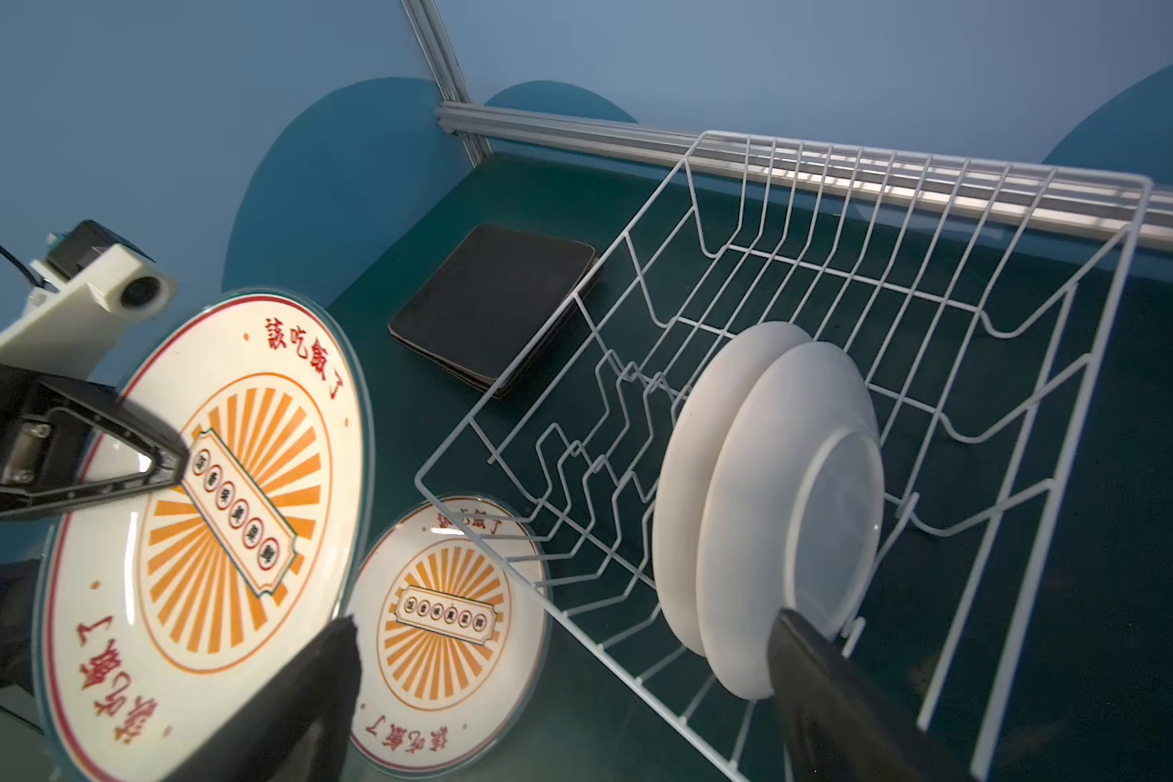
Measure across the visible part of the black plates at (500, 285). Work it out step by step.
True size ≈ 20.7 cm
Edges: (434, 360), (544, 236)
Apparent size = √((544 − 434)² + (360 − 236)²) = 166 px
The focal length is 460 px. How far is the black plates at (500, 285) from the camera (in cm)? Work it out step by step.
Distance = focal length × true size ÷ apparent size = 460 × 20.7 ÷ 166 = 57.4 cm
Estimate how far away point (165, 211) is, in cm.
59.8
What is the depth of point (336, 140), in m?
0.72
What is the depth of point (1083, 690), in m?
0.27
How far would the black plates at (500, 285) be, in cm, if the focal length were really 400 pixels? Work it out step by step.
Distance = focal length × true size ÷ apparent size = 400 × 20.7 ÷ 166 = 49.9 cm
